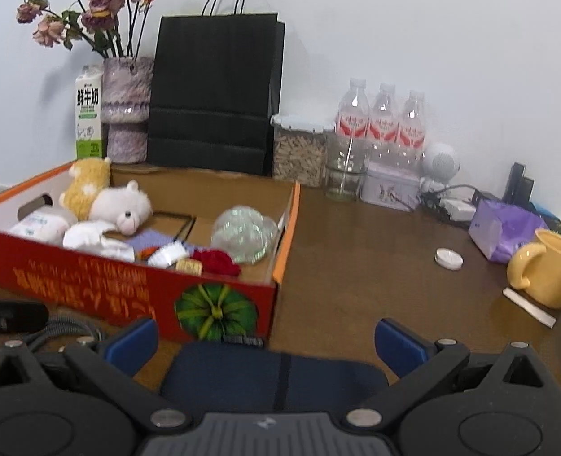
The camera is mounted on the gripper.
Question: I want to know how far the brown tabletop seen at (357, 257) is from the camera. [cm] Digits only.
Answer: 40.4

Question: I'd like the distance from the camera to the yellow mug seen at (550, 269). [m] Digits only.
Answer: 0.325

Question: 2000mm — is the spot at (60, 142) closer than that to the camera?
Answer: Yes.

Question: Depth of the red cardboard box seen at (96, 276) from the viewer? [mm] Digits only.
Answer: 216

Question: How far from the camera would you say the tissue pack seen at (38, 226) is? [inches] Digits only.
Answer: 11.2

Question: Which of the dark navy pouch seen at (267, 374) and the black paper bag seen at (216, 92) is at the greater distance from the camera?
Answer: black paper bag

